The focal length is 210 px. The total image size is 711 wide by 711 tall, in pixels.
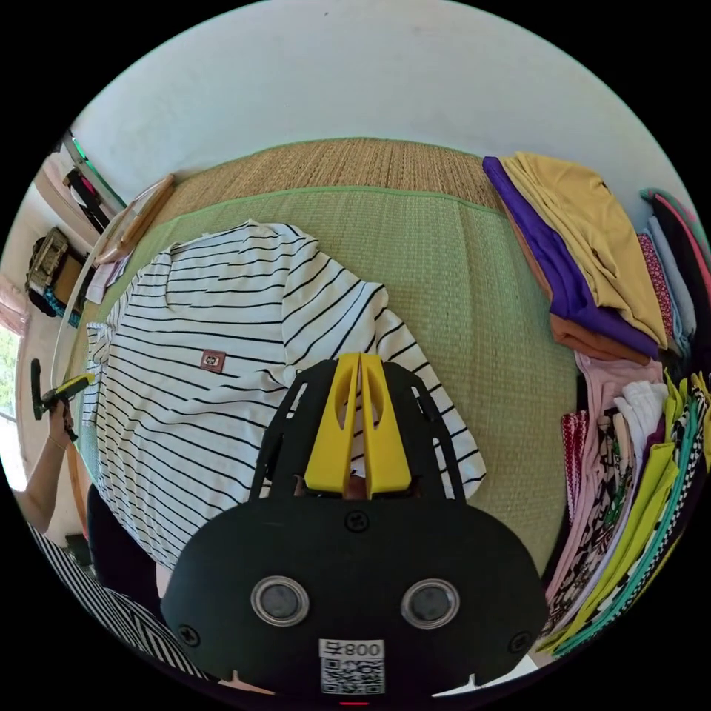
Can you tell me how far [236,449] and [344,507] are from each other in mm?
198

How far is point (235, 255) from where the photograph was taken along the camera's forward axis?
0.838ft

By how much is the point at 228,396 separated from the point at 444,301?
26.2 cm

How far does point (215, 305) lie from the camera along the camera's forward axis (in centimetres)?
23.6

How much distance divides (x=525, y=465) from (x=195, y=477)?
1.249 ft

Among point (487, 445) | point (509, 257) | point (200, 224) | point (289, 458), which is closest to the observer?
point (289, 458)

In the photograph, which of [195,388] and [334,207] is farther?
[334,207]

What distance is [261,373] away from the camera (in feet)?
0.648

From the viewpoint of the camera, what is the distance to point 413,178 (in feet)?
0.916

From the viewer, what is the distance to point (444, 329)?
8.15 inches

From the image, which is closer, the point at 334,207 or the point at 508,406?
the point at 508,406

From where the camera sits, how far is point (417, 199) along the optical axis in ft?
0.856

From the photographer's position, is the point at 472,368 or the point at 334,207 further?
the point at 334,207

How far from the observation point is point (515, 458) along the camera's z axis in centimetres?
16.7

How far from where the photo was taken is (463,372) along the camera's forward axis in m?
0.195

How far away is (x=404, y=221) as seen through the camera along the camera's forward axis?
0.833 feet

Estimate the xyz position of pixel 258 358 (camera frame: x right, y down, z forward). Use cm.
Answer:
(-10.8, -0.2, 20.9)

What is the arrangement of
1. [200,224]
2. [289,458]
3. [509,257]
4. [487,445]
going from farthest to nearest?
[200,224] → [509,257] → [487,445] → [289,458]

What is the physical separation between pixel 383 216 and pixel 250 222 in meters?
0.213

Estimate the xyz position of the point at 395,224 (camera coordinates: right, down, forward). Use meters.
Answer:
(0.052, -0.192, 0.254)

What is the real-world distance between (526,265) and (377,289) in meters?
0.231

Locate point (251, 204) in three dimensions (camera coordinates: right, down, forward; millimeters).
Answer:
(-201, -292, 293)

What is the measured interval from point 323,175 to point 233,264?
9.60 inches
